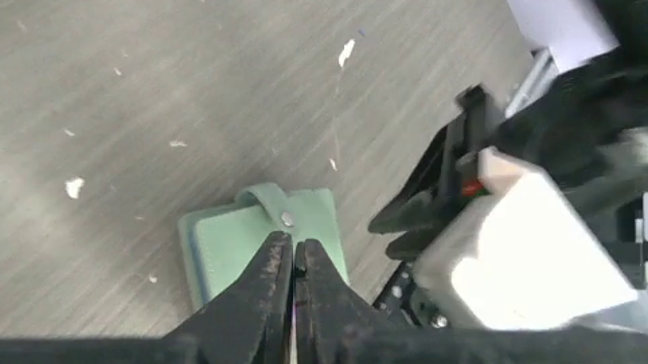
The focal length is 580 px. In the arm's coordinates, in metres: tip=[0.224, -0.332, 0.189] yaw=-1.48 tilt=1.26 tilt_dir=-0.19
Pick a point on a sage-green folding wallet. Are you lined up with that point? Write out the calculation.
Sage-green folding wallet: at (223, 231)
Spot straight below the gripper: (57, 291)
Error right in the image ≈ 0.079 m
Error up in the image ≈ 0.035 m
Image right, in the arm's axes = (cos(yaw), sin(yaw)) = (cos(-1.48), sin(-1.48)) = (0.091, -0.996)
Image up, in the arm's axes = (-sin(yaw), cos(yaw)) = (0.996, 0.091)
Move = error right * image right + error up * image up = 0.079 * (0.091, -0.996) + 0.035 * (0.996, 0.091) = (0.042, -0.075) m
New position = tip + move = (0.224, -0.332) + (0.042, -0.075) = (0.266, -0.407) m
Distance to move = sqrt(0.042^2 + (-0.075)^2) = 0.086 m
Lined up (within 0.02 m)? 0.086 >= 0.02, so no
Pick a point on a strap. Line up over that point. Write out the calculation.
Strap: at (264, 194)
Spot straight below the gripper: (57, 291)
Error right in the image ≈ 0.107 m
Error up in the image ≈ 0.062 m
Image right, in the arm's axes = (cos(yaw), sin(yaw)) = (cos(-1.48), sin(-1.48)) = (0.091, -0.996)
Image up, in the arm's axes = (-sin(yaw), cos(yaw)) = (0.996, 0.091)
Move = error right * image right + error up * image up = 0.107 * (0.091, -0.996) + 0.062 * (0.996, 0.091) = (0.071, -0.101) m
New position = tip + move = (0.224, -0.332) + (0.071, -0.101) = (0.295, -0.433) m
Distance to move = sqrt(0.071^2 + (-0.101)^2) = 0.123 m
Lined up to begin with (within 0.02 m)? 0.123 >= 0.02, so no
